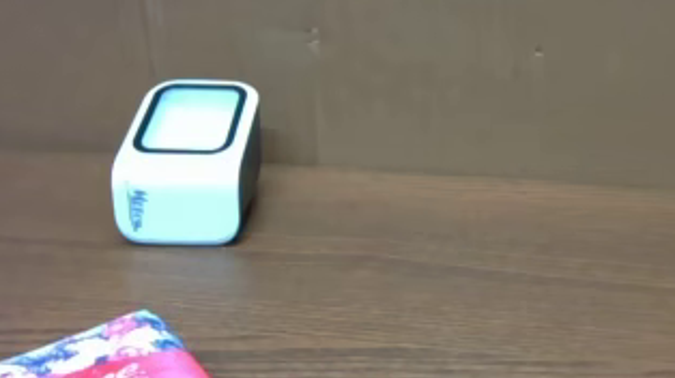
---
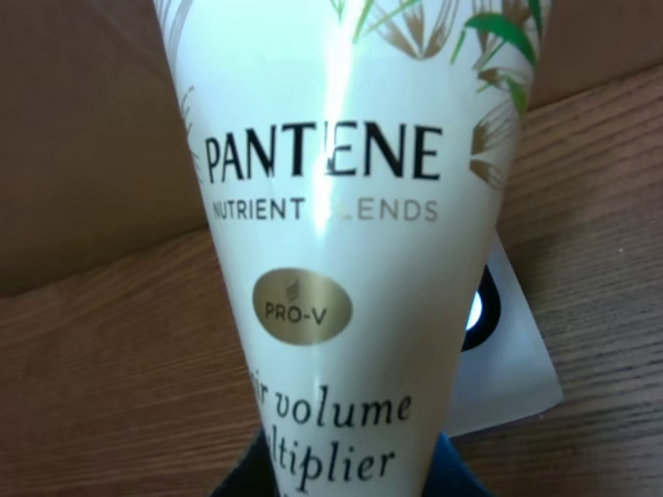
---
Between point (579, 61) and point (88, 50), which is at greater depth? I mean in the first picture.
Point (88, 50).
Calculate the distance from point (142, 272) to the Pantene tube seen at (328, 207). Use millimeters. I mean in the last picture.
About 330mm.
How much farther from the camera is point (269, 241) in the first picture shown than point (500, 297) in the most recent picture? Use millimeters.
378mm.
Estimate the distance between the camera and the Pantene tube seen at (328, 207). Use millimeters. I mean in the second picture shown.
About 55mm.
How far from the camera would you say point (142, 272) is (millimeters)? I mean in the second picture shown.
About 351mm.
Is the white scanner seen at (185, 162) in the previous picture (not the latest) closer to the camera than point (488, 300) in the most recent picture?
No.
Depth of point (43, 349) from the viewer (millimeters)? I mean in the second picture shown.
About 373mm.
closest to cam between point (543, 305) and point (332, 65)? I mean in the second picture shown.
Point (332, 65).
